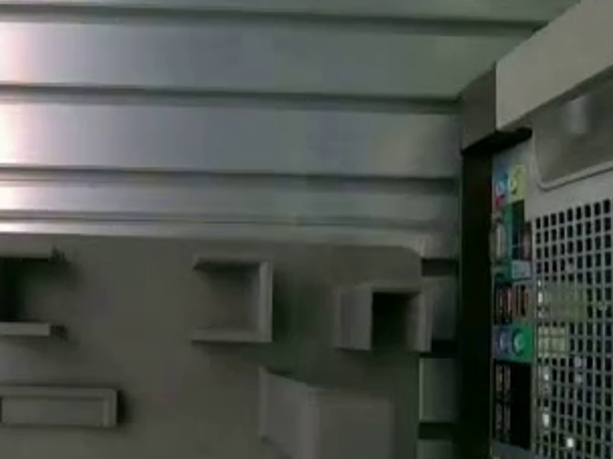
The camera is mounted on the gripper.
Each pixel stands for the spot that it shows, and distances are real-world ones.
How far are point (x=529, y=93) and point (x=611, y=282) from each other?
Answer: Approximately 8.2 centimeters.
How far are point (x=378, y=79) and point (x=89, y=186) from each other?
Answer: Approximately 15.0 centimeters.
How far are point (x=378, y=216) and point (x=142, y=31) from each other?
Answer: Approximately 14.6 centimeters.
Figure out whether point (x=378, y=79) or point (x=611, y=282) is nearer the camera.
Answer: Point (x=611, y=282).
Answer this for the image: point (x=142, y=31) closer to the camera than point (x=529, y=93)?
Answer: No.
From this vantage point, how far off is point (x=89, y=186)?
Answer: Approximately 37.7 centimeters.
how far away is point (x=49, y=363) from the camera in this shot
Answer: Approximately 35.6 centimeters.
